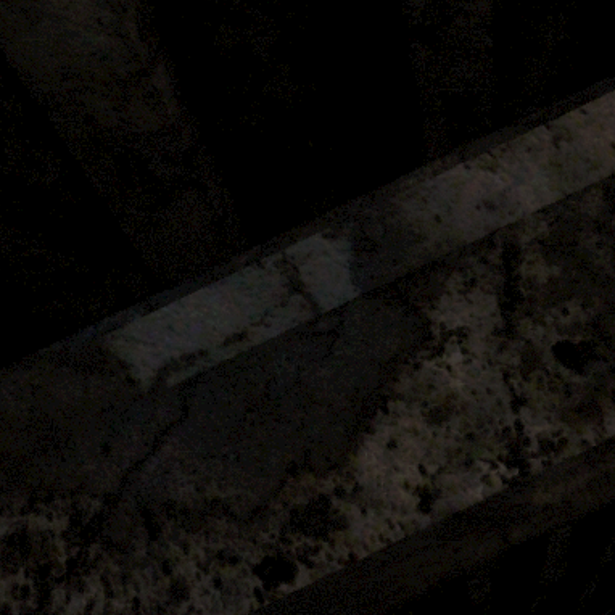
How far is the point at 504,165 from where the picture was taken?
0.76 meters

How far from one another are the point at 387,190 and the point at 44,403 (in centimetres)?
57

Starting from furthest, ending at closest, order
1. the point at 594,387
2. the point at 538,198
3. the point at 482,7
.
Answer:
1. the point at 482,7
2. the point at 538,198
3. the point at 594,387

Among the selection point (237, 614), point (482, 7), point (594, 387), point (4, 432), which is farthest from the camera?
point (482, 7)

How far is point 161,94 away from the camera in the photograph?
76 cm

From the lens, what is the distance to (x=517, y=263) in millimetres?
738

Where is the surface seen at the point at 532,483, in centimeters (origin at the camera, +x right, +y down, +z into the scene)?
(28, 22, 64)

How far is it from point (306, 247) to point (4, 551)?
585 millimetres

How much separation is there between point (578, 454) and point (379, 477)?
0.25 m

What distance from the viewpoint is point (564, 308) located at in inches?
27.7

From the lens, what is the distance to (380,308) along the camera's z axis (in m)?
0.73

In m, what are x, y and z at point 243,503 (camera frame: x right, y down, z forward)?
(-0.08, 0.26, 0.65)

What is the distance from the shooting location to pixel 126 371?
717 mm

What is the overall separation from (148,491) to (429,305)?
18.1 inches

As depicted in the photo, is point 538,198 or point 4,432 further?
point 538,198

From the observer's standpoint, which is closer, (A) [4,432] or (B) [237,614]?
(B) [237,614]

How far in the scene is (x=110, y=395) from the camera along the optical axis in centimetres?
71

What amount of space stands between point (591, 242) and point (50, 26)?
0.76 metres

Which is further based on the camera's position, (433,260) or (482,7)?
(482,7)

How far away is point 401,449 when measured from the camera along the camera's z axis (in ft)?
2.14

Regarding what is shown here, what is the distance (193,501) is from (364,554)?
229mm

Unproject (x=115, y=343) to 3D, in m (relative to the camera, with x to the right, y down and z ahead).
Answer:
(-0.27, 0.05, 0.72)

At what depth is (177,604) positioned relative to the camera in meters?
0.61
